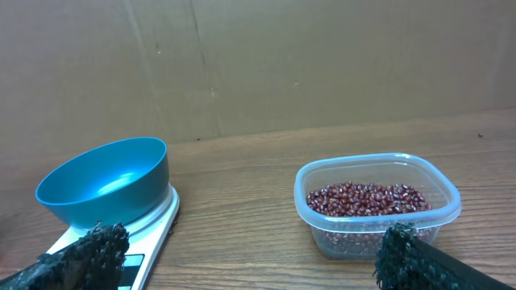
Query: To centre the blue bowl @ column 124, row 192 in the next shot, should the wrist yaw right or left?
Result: left
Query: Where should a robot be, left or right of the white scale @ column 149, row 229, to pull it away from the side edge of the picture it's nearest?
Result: right
